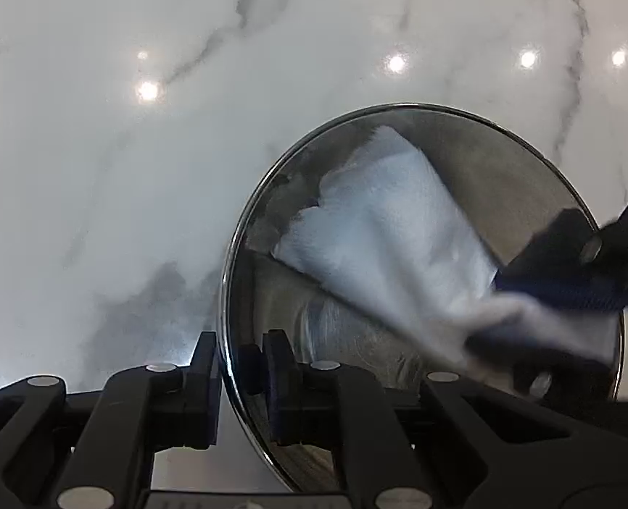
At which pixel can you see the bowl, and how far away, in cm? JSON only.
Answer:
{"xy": [474, 153], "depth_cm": 17.2}

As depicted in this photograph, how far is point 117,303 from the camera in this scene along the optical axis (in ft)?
0.623

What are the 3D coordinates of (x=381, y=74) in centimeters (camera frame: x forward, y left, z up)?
(25.0, -3.4, 8.6)

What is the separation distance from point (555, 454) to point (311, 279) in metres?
0.110

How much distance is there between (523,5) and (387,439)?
0.309m

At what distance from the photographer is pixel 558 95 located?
277 millimetres

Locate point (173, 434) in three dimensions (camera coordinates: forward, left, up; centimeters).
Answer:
(9.5, 2.5, -3.4)

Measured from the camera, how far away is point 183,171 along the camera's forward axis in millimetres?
212

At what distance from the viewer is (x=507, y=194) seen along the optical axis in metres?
0.176

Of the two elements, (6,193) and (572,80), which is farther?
(572,80)

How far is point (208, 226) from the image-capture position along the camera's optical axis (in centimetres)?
20.7

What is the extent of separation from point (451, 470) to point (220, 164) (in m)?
0.165

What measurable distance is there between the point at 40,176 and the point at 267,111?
100 mm

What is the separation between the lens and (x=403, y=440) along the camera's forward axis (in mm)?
77

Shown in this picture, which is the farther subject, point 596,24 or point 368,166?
point 596,24

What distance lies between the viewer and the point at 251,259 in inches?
6.16

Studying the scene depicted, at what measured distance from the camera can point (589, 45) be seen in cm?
30.2

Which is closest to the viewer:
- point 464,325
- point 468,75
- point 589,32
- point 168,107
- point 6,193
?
point 464,325
